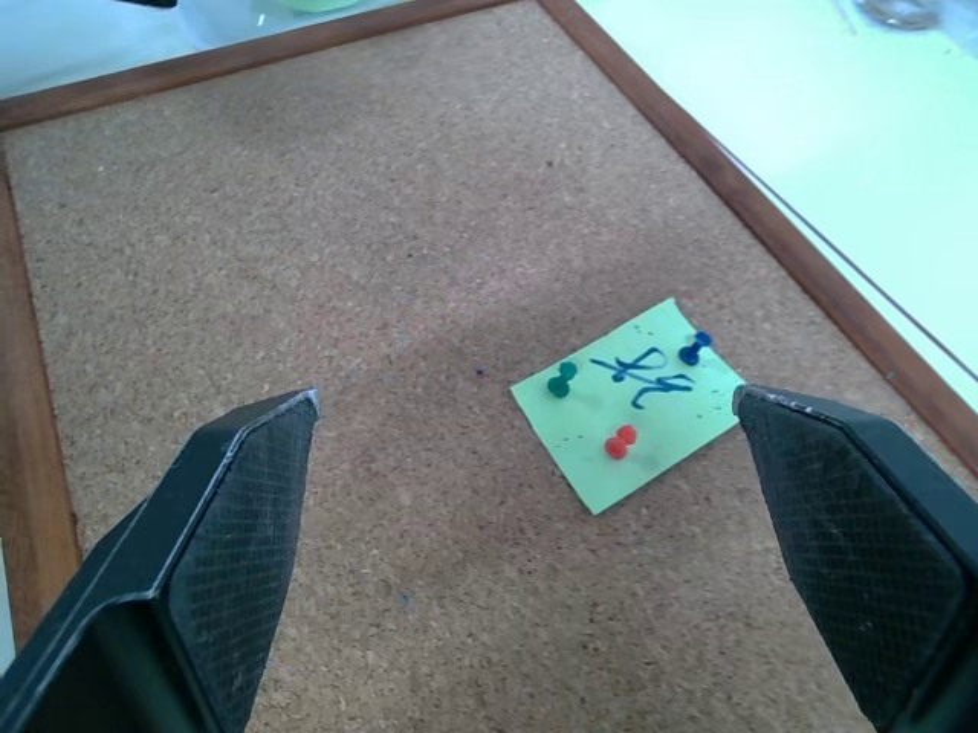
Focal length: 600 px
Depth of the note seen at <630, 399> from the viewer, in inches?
8.1 inches.
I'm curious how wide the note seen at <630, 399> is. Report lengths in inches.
2.0 inches.
